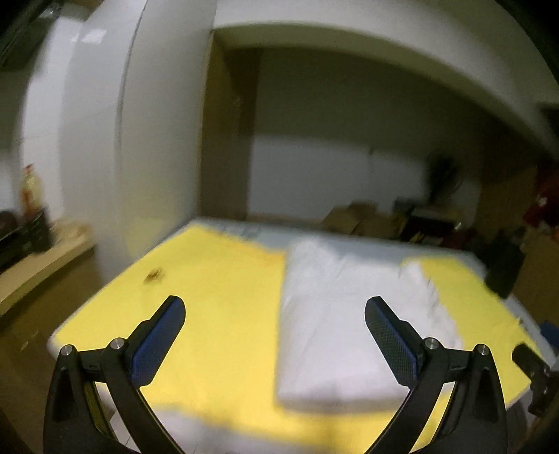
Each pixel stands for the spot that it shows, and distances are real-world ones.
distance between pixel (182, 369) and pixel (216, 67) - 120.5 centimetres
farther from viewpoint pixel (303, 400) vs pixel (238, 321) - Pixel (238, 321)
table (x, y) - (217, 279)
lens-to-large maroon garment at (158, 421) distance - Not in view
